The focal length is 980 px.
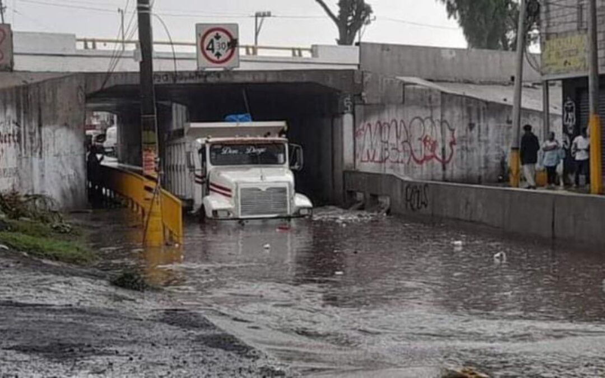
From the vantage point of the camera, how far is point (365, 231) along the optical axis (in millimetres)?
24391

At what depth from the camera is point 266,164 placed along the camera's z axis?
27.5 meters

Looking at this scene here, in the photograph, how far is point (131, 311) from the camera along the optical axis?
1040cm

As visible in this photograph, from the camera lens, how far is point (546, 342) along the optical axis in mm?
9930

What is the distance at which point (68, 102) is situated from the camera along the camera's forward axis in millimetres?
29484

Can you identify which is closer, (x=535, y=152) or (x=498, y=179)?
(x=535, y=152)

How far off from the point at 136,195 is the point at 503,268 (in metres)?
14.3

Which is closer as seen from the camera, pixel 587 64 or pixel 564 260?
pixel 564 260

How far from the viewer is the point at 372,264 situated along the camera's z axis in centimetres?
1747

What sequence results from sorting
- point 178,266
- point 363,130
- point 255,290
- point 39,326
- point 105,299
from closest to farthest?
point 39,326, point 105,299, point 255,290, point 178,266, point 363,130

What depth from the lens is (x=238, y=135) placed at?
92.6ft

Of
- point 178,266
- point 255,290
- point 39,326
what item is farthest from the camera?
point 178,266

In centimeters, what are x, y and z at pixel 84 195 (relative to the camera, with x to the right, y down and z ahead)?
(-663, 20, 2983)

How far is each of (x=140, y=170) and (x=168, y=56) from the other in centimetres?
1352

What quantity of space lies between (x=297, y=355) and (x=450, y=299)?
5179 mm

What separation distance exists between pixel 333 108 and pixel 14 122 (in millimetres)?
11306

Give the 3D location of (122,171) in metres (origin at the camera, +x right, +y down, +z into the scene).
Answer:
(-5.91, -0.59, 32.16)

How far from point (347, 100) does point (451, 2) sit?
35312 mm

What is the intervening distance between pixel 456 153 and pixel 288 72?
276 inches

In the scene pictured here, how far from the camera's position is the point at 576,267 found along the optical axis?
644 inches

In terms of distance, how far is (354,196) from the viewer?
109 feet

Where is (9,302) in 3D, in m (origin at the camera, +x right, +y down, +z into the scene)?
(-3.05, 1.19, 10.21)

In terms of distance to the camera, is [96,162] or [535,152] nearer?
[535,152]
